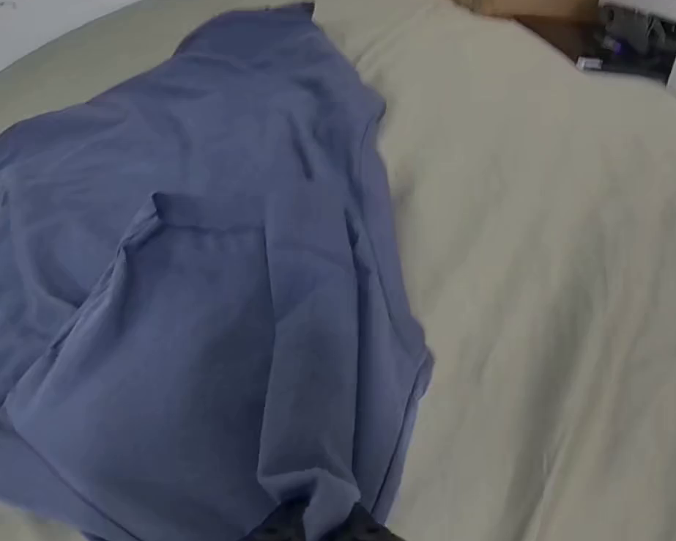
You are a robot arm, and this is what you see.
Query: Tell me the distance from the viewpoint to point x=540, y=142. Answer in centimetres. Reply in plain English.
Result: The camera is separated from point x=540, y=142 by 27.9 centimetres.
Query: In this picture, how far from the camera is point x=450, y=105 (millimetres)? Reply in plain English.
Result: From where the picture was taken, point x=450, y=105 is about 314 millimetres away.
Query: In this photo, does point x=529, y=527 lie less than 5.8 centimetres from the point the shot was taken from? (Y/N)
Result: N
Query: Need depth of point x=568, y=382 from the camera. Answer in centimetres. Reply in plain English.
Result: The camera is separated from point x=568, y=382 by 17.0 centimetres.
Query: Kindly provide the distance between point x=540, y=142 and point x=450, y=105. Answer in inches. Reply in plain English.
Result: The segment joining point x=540, y=142 and point x=450, y=105 has a length of 3.0 inches.
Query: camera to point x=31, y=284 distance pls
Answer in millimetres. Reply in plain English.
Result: The distance from the camera to point x=31, y=284 is 235 millimetres.
